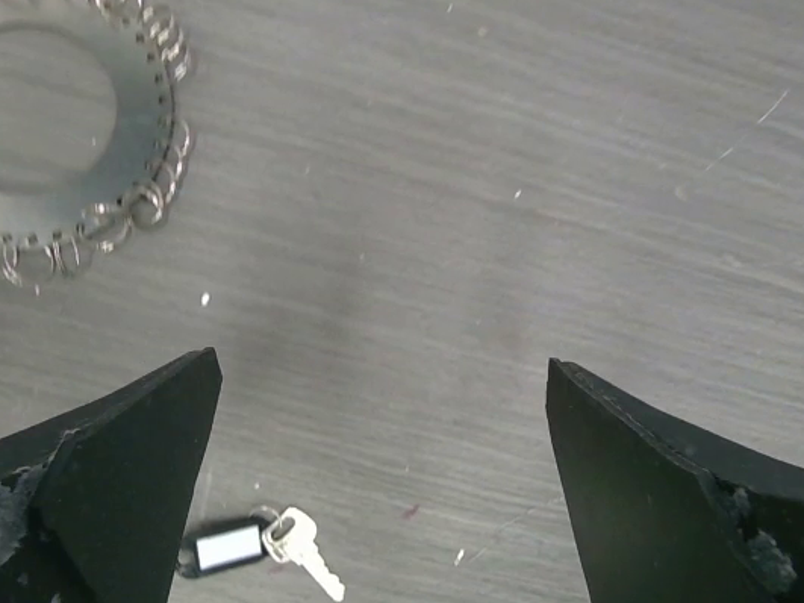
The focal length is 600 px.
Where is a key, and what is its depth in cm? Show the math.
Position in the image: (294, 546)
Edge pixels: (275, 521), (345, 591)
Apparent size = sqrt((345 - 275)^2 + (591 - 521)^2) = 99 px
Physical size: about 5.0 cm
Distance = focal length * physical size / apparent size = 600 * 5.0 / 99 = 30.3 cm
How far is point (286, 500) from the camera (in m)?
0.296
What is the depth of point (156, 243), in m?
0.293
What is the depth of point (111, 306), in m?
0.289
